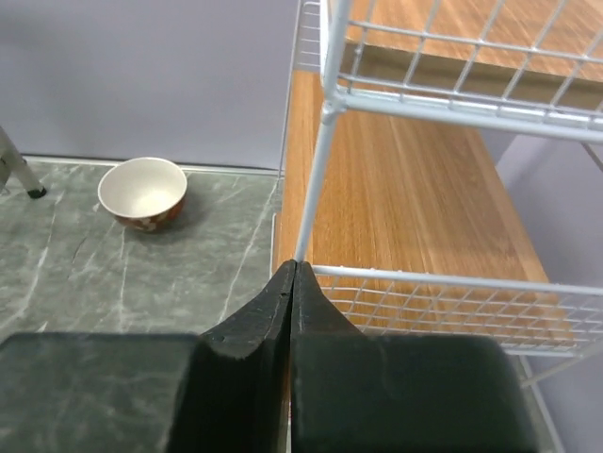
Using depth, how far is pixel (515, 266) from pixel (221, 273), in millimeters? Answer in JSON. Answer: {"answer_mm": 370}
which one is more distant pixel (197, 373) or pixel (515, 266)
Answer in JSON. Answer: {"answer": "pixel (515, 266)"}
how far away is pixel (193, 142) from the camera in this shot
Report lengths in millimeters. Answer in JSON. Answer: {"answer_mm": 620}
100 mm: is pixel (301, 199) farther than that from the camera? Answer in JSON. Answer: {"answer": true}
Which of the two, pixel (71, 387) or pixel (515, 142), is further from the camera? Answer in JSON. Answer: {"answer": "pixel (515, 142)"}
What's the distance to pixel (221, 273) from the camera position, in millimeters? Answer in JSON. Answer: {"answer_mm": 514}
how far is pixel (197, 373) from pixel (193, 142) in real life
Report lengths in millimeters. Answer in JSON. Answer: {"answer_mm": 631}
